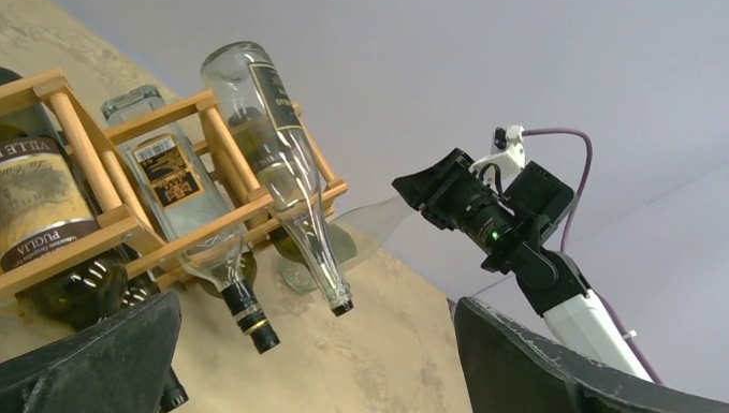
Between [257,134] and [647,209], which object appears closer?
[257,134]

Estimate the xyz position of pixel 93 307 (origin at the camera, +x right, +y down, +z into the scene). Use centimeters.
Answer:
(-19.8, 7.4, 32.4)

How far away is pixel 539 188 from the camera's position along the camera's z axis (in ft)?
1.792

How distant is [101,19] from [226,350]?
1.856 feet

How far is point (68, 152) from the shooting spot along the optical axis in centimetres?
36.3

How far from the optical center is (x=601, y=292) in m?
1.042

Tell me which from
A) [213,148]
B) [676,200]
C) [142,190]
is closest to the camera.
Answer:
[142,190]

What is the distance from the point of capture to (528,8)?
78.1cm

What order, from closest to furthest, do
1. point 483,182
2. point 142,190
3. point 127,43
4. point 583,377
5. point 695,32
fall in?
point 583,377 → point 142,190 → point 483,182 → point 127,43 → point 695,32

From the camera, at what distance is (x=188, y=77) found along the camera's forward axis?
812 mm

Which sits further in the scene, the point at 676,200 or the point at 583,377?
the point at 676,200

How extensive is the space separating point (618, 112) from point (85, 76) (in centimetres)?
94.0

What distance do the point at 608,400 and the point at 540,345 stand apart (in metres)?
0.031

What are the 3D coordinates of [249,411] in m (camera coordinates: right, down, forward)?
(-0.147, 0.262, 0.574)

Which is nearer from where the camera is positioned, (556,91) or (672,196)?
(556,91)

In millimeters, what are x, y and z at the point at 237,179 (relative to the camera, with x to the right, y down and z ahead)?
(-125, -26, 452)

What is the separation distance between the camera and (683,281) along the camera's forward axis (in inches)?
37.29

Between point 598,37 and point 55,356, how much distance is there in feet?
3.042

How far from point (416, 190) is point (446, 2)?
1.075ft

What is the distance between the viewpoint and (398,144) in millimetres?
939

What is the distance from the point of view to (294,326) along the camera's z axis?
72.6 cm

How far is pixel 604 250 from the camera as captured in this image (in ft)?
3.602

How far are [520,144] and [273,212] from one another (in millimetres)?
340
